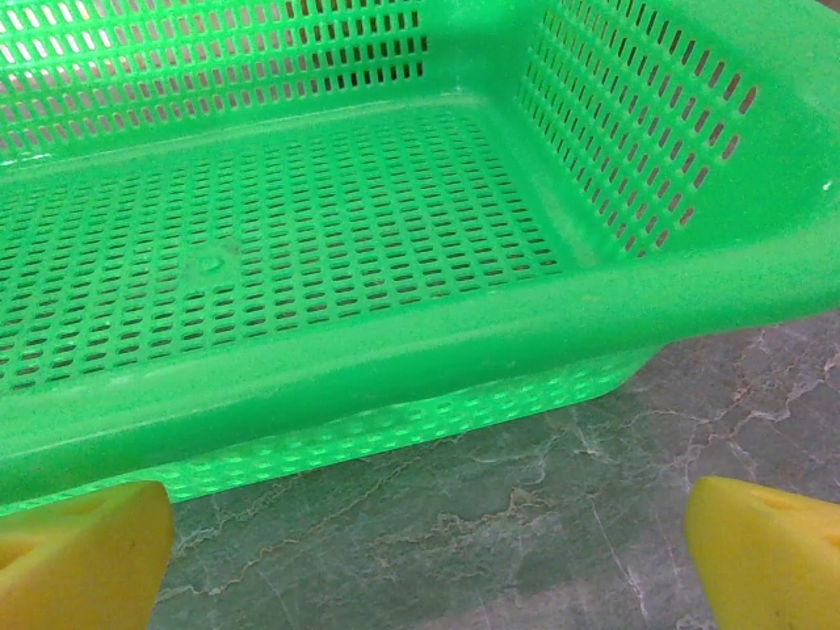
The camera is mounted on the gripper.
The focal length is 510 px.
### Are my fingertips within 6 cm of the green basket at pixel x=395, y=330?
yes

